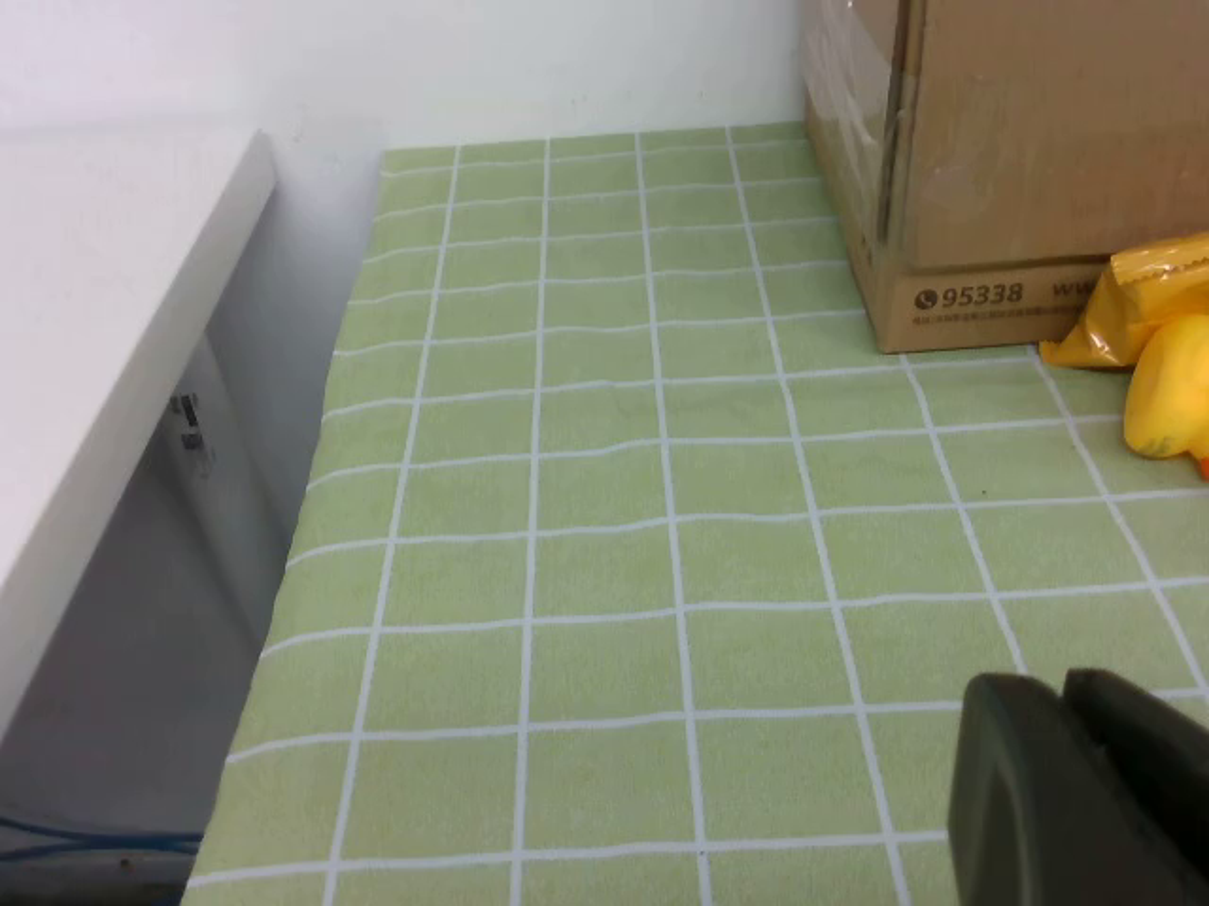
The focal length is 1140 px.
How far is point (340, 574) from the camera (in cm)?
37.5
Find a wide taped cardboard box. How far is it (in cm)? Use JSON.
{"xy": [1002, 142], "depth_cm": 37.8}
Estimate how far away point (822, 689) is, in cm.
32.6
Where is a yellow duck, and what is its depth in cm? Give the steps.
Position in the image: (1168, 387)
Edges: (1166, 325), (1166, 455)
Size in pixels = 455 − 325 = 130 px
Actual size ≈ 4.4 cm
Depth = focal length × actual size ÷ size in pixels = 1140 × 4.4 ÷ 130 = 38.6 cm
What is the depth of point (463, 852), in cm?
29.4
